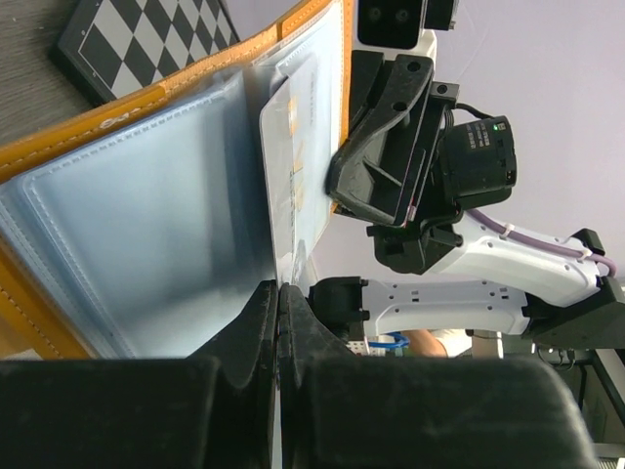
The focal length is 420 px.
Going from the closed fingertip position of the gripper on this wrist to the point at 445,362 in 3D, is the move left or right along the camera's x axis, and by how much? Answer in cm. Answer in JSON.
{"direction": "right", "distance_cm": 2.4}

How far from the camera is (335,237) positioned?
34.94 inches

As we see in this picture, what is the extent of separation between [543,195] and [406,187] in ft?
2.085

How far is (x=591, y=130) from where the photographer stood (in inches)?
28.00

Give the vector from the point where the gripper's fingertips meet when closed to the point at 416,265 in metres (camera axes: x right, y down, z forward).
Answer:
(0.107, 0.009, 0.241)

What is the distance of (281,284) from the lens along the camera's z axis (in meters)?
0.139

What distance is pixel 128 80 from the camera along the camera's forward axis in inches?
13.31

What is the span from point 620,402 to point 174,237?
4.895m

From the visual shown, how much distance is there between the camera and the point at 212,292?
0.125 metres

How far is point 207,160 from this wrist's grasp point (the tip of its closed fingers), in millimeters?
59

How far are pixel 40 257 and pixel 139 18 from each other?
35.7cm

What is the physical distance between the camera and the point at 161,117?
0.091 meters

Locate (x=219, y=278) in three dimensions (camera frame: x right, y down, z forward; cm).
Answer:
(-2.8, 1.3, 12.5)

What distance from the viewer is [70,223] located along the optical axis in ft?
0.273

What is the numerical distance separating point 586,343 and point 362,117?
1.511ft

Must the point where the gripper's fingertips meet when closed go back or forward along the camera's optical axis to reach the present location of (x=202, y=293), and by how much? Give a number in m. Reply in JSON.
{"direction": "back", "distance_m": 0.028}

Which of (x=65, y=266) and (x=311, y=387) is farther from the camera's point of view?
(x=65, y=266)

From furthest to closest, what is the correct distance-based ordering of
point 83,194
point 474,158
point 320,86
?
point 474,158 → point 320,86 → point 83,194

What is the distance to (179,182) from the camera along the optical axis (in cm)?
10.0

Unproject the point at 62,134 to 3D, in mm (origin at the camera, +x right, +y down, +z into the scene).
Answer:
(-51, -20, 82)

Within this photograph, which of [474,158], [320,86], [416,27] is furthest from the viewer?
[474,158]

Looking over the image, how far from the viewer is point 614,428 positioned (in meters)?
4.042

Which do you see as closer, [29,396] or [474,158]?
[29,396]

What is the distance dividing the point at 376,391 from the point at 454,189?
0.328 m

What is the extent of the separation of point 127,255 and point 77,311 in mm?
17

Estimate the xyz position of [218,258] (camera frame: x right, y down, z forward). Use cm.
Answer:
(-2.8, 0.7, 12.1)

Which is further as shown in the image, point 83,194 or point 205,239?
point 205,239
